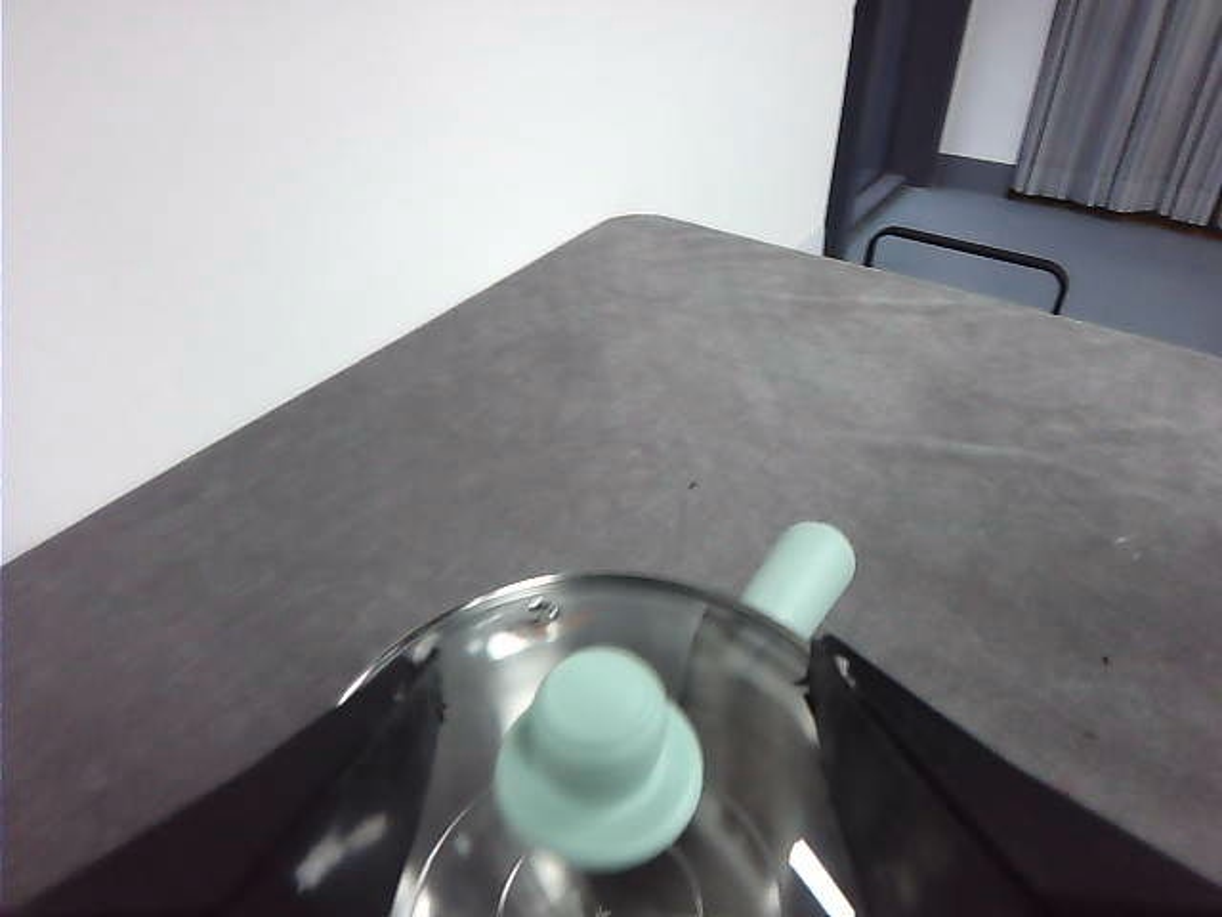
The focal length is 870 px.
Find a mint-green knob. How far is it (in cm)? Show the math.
Pixel: (600, 765)
Edges: (549, 848), (662, 685)
Span in the image = √((662 - 549)² + (848 - 685)²) = 198 px
Real span ≈ 4.4 cm
Depth = focal length · real span / span in the image = 870 · 4.4 / 198 = 19.3 cm
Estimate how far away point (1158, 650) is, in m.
0.45
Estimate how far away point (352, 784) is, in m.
0.09
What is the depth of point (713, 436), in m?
0.60
